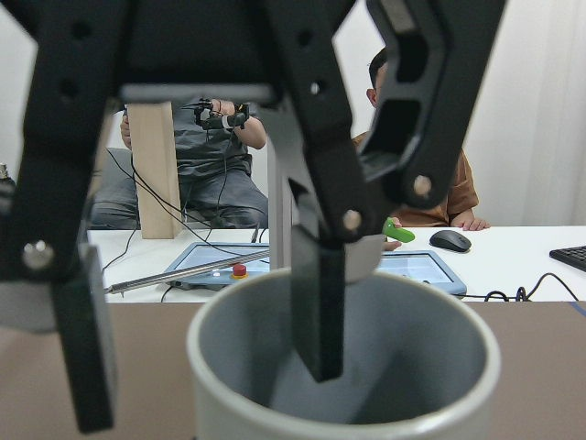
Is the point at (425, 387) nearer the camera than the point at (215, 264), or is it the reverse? the point at (425, 387)
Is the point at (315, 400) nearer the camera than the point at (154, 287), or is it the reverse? the point at (315, 400)
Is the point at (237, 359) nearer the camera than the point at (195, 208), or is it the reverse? the point at (237, 359)
